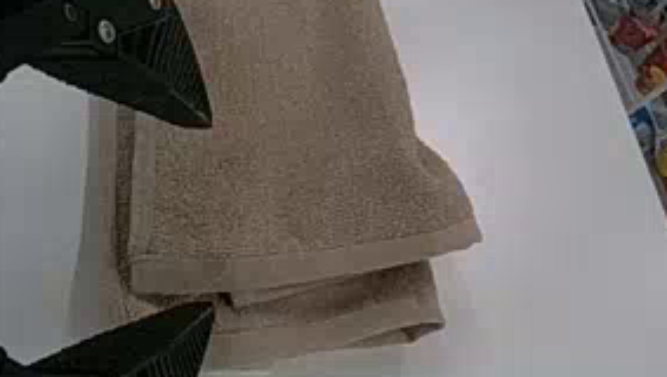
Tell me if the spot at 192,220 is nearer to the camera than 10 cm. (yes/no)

no

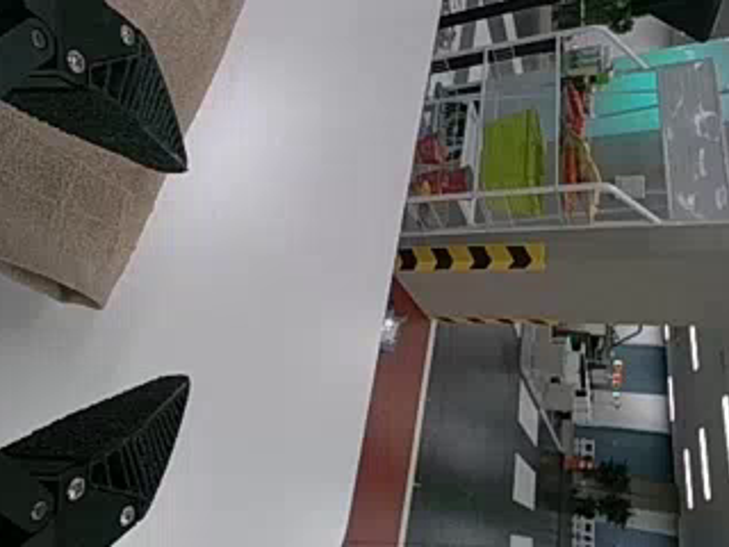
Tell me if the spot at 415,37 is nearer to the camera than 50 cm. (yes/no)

no

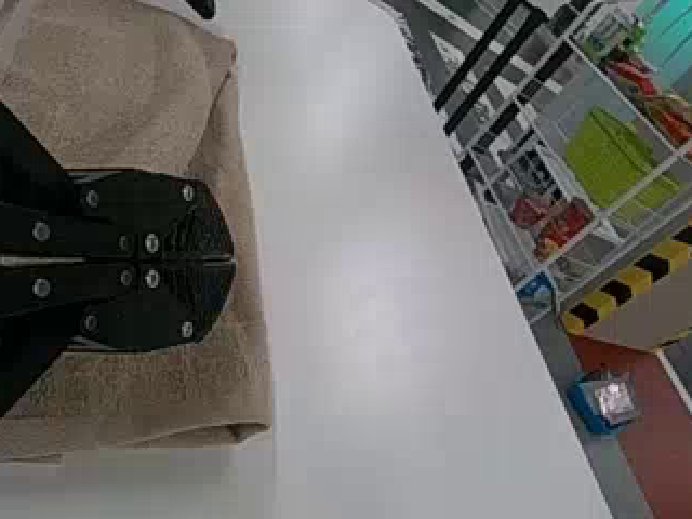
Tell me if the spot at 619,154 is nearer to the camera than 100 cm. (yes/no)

no

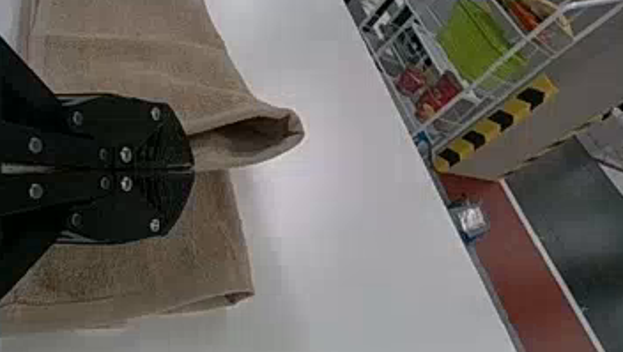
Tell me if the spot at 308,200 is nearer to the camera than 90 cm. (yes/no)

yes

